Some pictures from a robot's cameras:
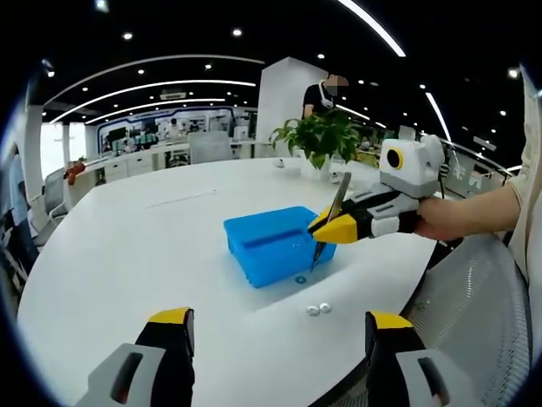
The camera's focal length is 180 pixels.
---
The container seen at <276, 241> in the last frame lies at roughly 0.3 meters from the camera.
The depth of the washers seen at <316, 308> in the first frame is 0.2 meters.
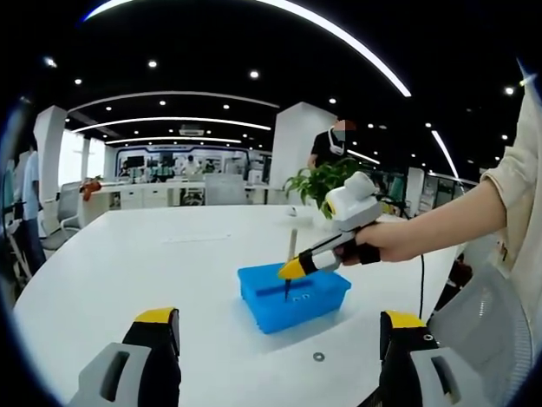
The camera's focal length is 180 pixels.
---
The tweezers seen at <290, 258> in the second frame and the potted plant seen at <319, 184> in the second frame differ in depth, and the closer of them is the tweezers.
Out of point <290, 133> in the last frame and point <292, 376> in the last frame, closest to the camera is point <292, 376> in the last frame.
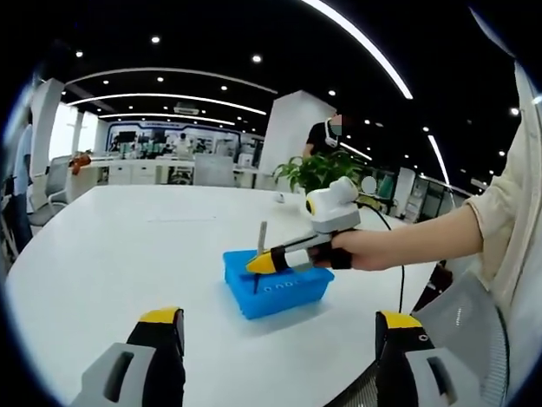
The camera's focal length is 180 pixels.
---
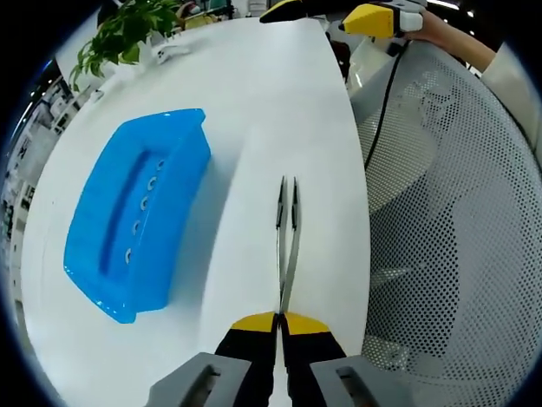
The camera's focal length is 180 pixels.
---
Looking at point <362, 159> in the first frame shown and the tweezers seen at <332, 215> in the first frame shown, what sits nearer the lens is the tweezers seen at <332, 215> in the first frame shown.
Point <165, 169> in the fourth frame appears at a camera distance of 0.1 meters.
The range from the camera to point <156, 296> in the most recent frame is 0.1 meters.
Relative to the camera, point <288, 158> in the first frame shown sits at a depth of 1.3 meters.
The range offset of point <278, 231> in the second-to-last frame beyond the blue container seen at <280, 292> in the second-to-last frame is 0.4 meters.
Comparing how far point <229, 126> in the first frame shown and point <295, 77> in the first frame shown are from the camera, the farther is point <229, 126> in the first frame shown.
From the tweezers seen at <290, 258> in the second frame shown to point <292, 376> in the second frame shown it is 0.2 meters.
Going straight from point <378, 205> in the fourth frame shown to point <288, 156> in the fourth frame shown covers 0.1 meters.
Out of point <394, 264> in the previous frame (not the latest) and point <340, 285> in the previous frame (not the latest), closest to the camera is point <394, 264> in the previous frame (not the latest).
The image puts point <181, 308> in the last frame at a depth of 0.1 meters.
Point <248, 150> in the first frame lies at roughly 3.7 meters from the camera.
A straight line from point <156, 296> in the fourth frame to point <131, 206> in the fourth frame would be 0.1 meters long.
